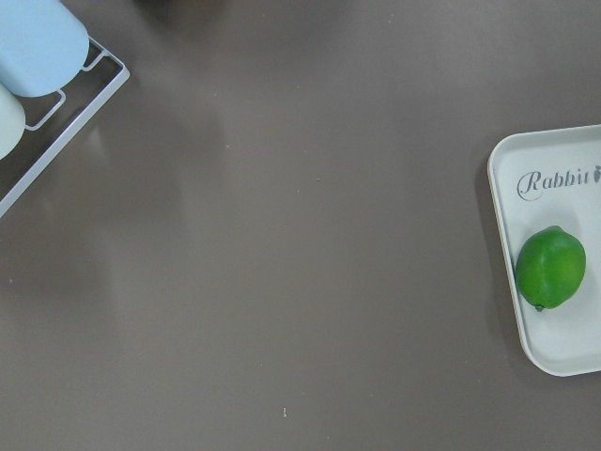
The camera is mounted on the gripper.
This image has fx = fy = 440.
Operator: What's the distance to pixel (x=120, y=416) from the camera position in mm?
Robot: 368 millimetres
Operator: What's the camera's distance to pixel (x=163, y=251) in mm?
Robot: 390 millimetres
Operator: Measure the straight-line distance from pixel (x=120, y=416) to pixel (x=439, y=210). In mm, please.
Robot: 334 millimetres
